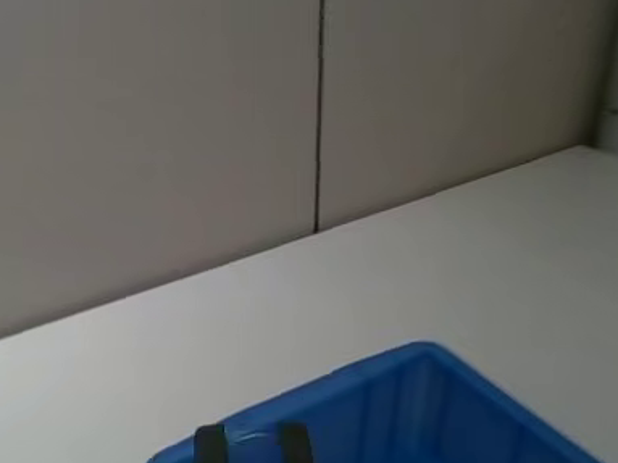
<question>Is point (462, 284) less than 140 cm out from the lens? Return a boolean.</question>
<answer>True</answer>
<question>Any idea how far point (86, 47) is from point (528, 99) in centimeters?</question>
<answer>About 52.8 cm, straight-line.</answer>
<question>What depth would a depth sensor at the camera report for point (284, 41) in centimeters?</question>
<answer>I'd say 52.2 cm.</answer>
